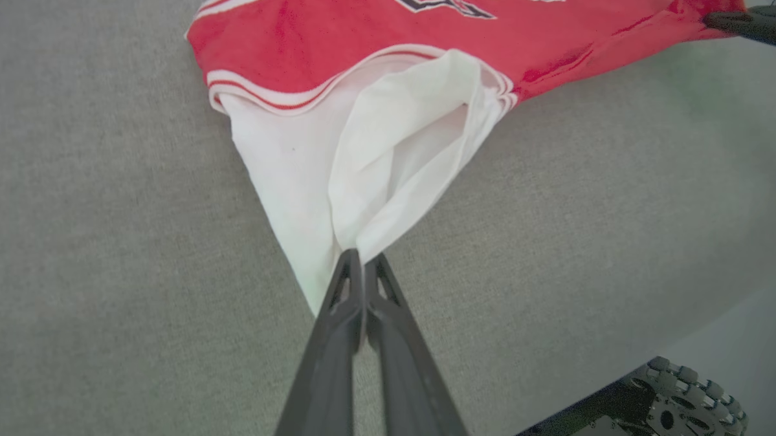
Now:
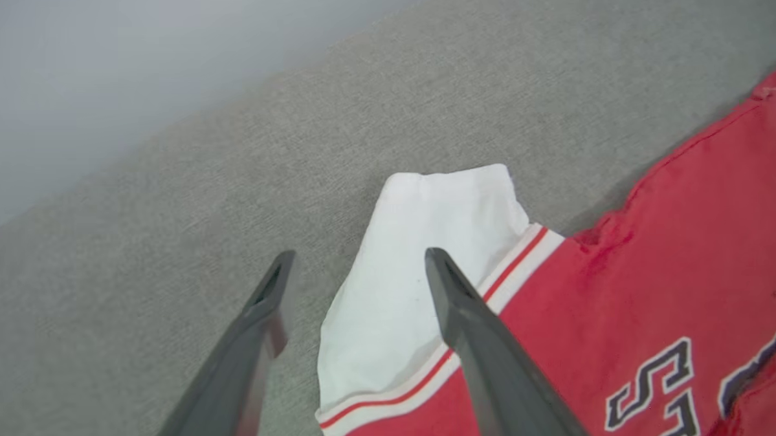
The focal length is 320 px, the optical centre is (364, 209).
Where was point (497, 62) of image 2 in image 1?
out of view
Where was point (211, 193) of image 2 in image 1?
out of view
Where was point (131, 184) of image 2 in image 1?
out of view
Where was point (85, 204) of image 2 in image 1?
out of view
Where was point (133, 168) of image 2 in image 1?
out of view
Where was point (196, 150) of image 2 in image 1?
out of view
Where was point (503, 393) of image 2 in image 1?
on the gripper
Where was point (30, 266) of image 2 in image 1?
out of view
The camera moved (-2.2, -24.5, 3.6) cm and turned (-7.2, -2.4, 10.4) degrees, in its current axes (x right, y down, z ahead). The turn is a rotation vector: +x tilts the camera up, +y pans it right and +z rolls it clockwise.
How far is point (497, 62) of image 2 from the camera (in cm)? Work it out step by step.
Match in image 1: out of view, so can't triangulate
Depth ~ 27.0 cm
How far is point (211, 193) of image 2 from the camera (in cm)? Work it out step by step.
Match in image 1: out of view, so can't triangulate
Depth ~ 23.4 cm
